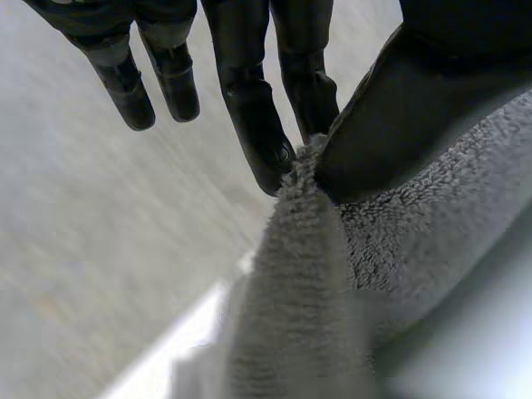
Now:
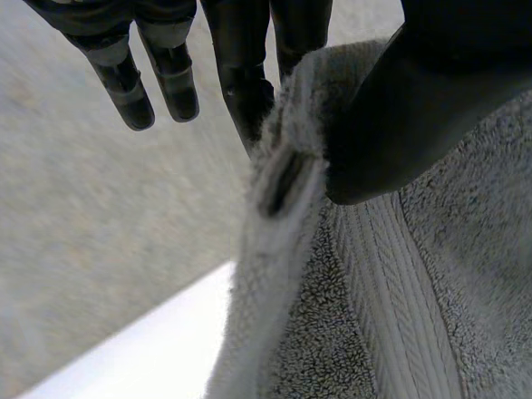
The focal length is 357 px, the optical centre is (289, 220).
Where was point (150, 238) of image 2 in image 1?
[131, 272]
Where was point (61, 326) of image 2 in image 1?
[46, 389]
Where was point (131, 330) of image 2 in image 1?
[125, 378]
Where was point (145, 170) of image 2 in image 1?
[111, 199]
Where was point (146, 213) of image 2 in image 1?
[121, 246]
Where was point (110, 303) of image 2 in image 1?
[98, 352]
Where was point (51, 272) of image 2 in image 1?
[24, 331]
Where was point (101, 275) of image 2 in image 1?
[82, 323]
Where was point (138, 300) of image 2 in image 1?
[129, 343]
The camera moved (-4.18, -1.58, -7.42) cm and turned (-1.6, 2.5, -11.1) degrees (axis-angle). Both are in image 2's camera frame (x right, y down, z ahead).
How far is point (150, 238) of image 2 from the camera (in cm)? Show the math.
In image 1: (131, 272)
Lens distortion: small
With the camera's turn undone = (131, 272) rotated by (1.6, -2.5, 11.1) degrees = (106, 229)
Shift in x = 106 − 150 = -44 px
Pixels from centre = 106 − 289 = -183 px
Depth = (focal length × move right − pixels from centre × move ahead) / shift = (357 × (-4.18) − (-183) × (-7.42)) / (-44) = (-1492.26 − 1357.86) / (-44) = -2850.12 / (-44) = 64.8 cm
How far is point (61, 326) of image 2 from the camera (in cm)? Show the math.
In image 1: (46, 389)
Lens distortion: small
With the camera's turn undone = (46, 389) rotated by (1.6, -2.5, 11.1) degrees = (-3, 330)
Shift in x = -3 − 61 = -64 px
Pixels from centre = -3 − 289 = -292 px
Depth = (focal length × move right − pixels from centre × move ahead) / shift = (357 × (-4.18) − (-292) × (-7.42)) / (-64) = (-1492.26 − 2166.64) / (-64) = -3658.9 / (-64) = 57.2 cm
